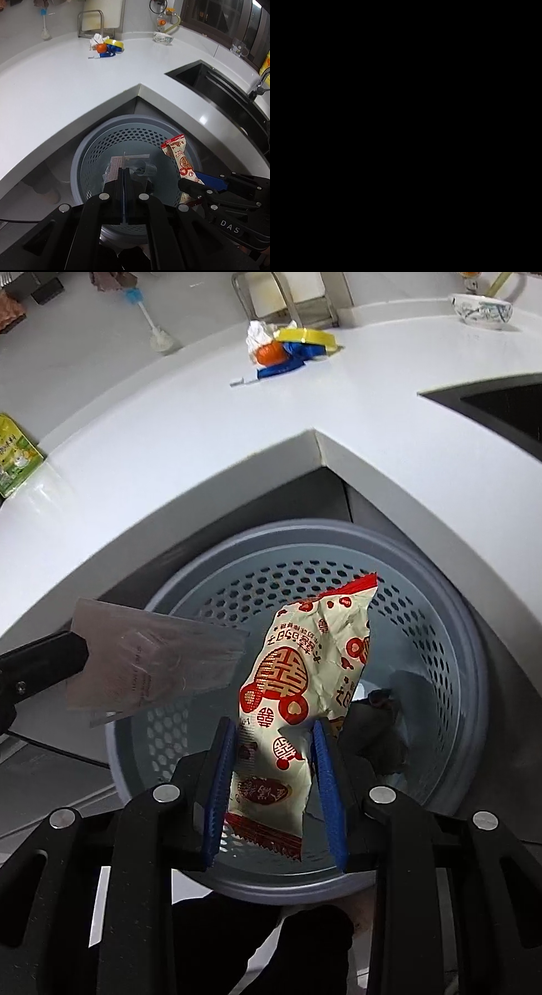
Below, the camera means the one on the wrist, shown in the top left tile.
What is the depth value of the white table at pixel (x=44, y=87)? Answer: 8.5 in
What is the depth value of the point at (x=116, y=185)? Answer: 3.7 in
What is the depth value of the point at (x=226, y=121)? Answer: 9.6 in
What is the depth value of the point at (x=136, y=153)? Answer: 15.4 in
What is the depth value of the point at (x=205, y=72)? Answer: 20.3 in
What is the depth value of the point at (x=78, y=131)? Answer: 7.9 in
